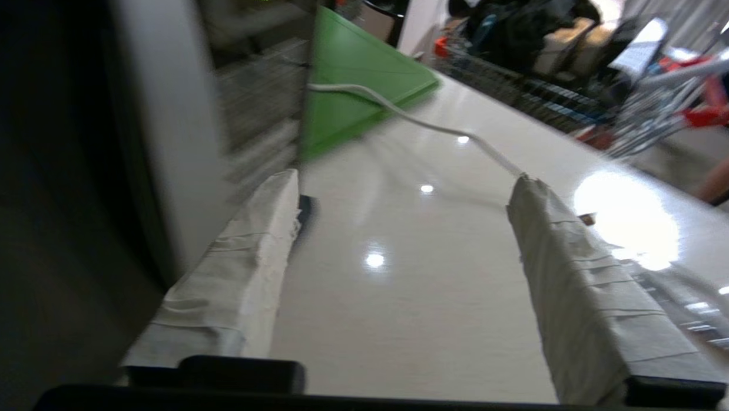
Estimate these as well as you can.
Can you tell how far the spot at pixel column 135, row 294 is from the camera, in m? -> That's 0.199 meters.
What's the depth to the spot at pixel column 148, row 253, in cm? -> Roughly 18.1 centimeters from the viewpoint.
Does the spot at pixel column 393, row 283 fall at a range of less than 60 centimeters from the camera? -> Yes
